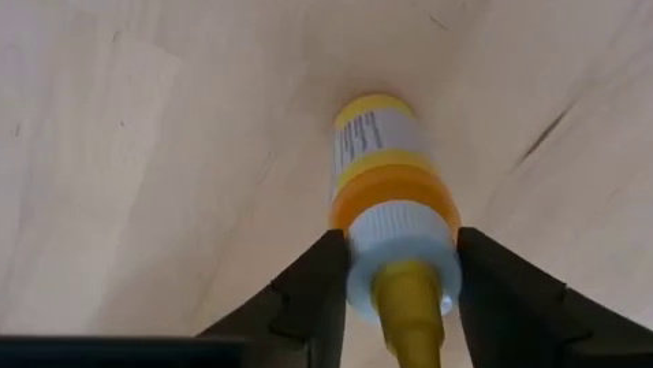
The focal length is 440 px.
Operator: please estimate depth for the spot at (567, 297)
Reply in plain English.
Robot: Relative to the camera, the spot at (567, 297) sits at a depth of 2.7in.
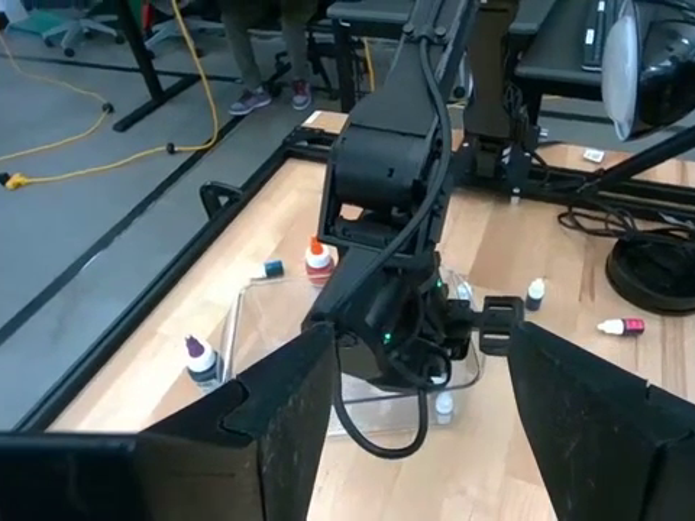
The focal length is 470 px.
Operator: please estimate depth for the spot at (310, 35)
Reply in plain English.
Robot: Relative to the camera, the spot at (310, 35) sits at a depth of 120.2in.
